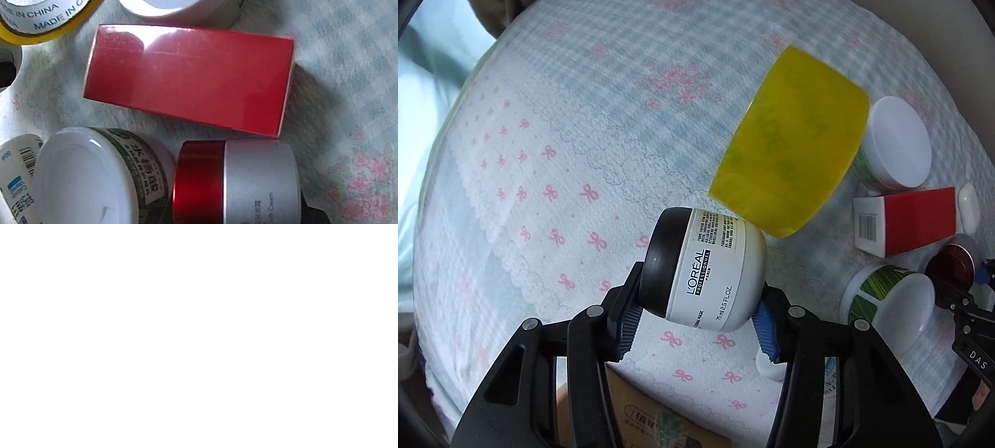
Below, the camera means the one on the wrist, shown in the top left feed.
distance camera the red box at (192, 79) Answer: 10.7 cm
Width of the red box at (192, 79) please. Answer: 3.9 cm
